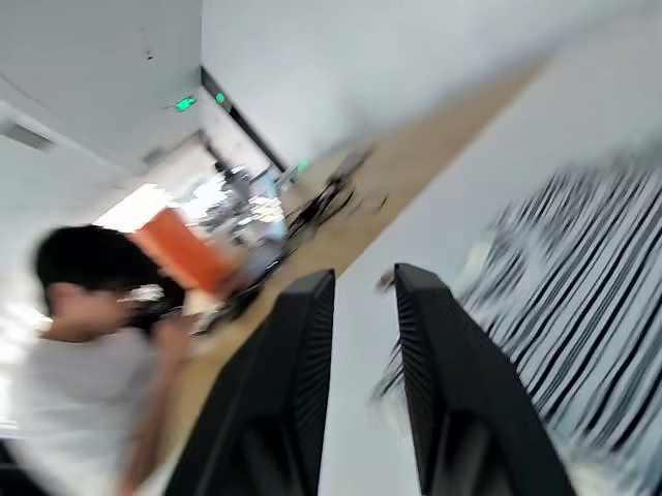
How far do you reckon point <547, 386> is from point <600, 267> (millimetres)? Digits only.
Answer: 113
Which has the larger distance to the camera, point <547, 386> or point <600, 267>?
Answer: point <600, 267>
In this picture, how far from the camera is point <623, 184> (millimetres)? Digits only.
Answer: 297
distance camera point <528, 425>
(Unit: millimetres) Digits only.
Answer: 50
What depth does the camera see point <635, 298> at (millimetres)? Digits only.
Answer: 224
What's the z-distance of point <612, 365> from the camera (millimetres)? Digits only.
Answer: 204
